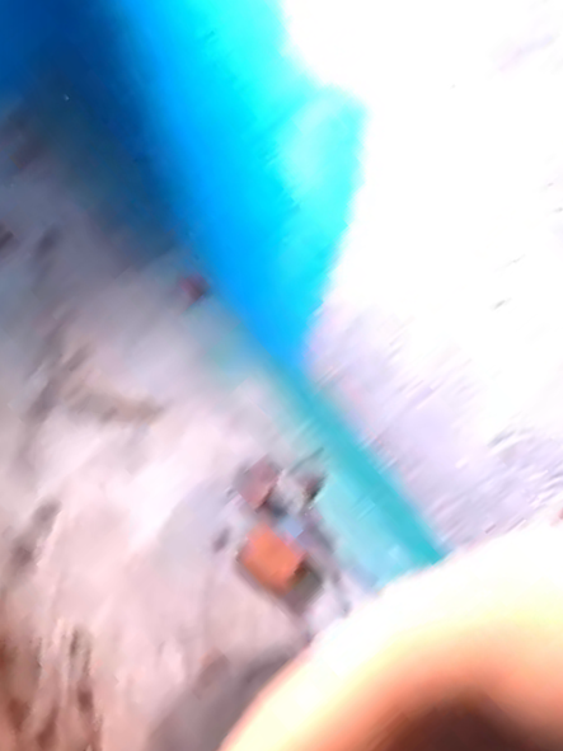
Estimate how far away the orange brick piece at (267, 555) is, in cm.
172.6
